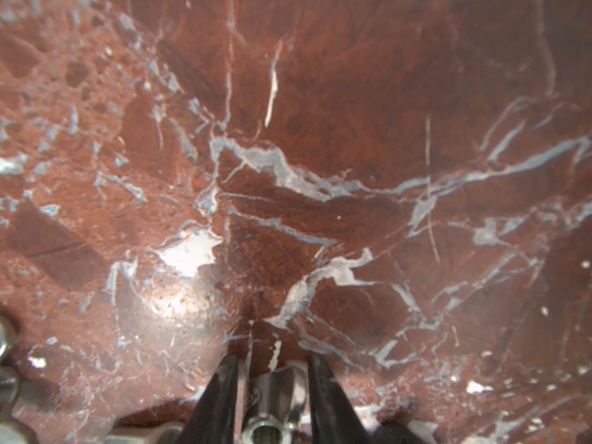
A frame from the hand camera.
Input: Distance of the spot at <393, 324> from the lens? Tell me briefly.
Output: About 9.4 centimetres from the camera.
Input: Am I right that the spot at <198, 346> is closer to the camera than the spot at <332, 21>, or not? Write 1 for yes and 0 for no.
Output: 0
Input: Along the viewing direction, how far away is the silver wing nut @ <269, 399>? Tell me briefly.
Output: Roughly 8.6 centimetres.
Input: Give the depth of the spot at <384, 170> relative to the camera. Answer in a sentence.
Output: It's roughly 7.9 centimetres from the lens.
